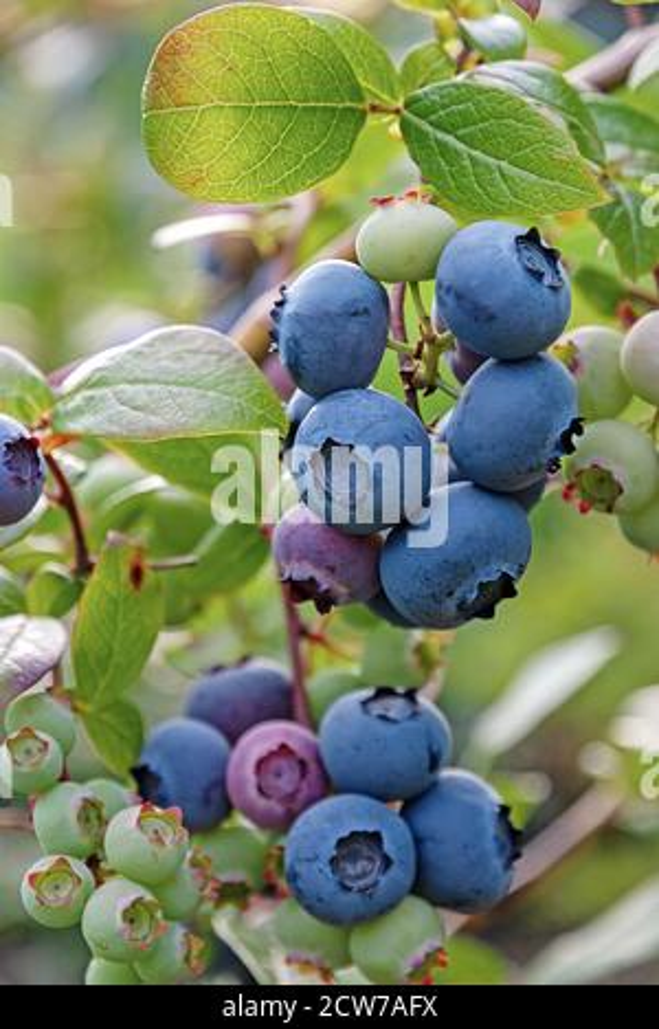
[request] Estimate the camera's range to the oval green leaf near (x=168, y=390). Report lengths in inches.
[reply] approx. 11.5 in
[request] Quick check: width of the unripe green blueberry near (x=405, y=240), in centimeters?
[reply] approx. 1.1 cm
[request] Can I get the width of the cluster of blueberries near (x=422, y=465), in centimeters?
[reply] approx. 3.0 cm
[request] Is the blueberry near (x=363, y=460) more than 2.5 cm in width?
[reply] no
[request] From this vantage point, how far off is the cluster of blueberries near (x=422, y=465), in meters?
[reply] approx. 0.277 m
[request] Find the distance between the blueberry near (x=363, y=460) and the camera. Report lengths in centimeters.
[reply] approx. 27.1 cm
